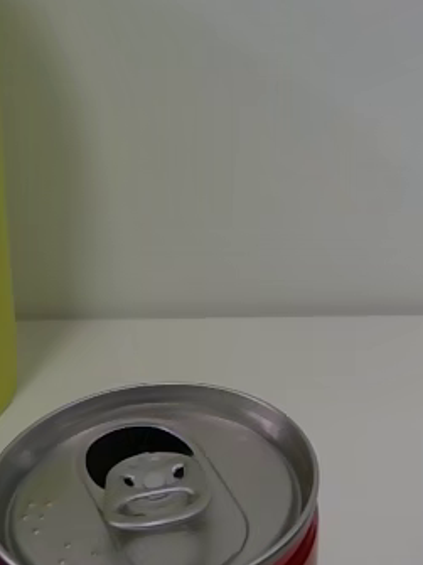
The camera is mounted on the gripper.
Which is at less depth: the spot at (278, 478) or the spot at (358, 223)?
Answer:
The spot at (278, 478).
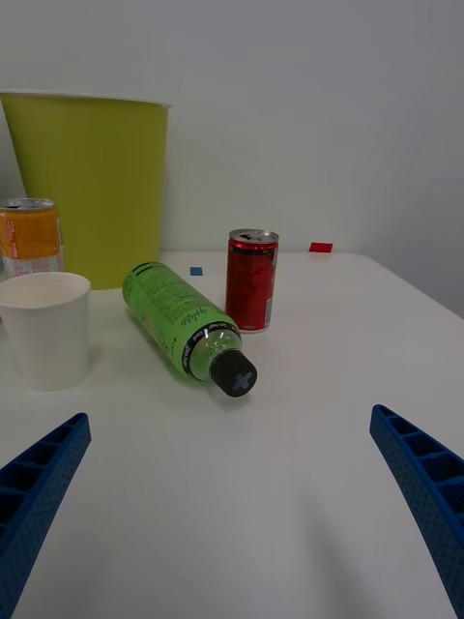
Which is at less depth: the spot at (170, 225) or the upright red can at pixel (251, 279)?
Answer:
The upright red can at pixel (251, 279).
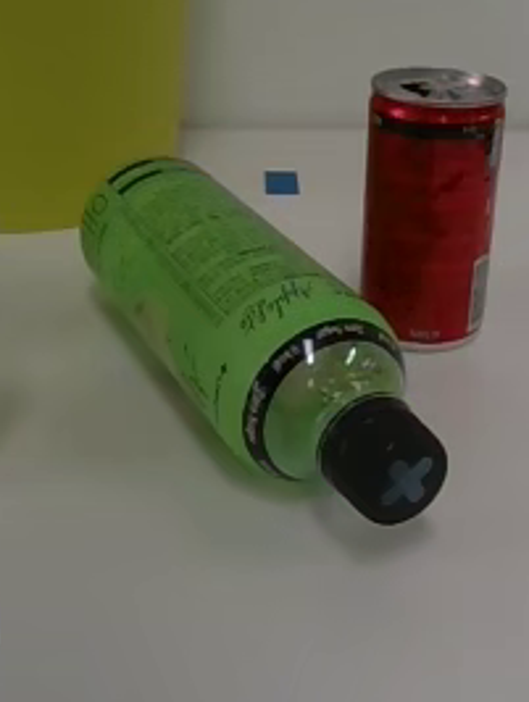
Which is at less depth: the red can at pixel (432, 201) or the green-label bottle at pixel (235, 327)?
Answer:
The green-label bottle.
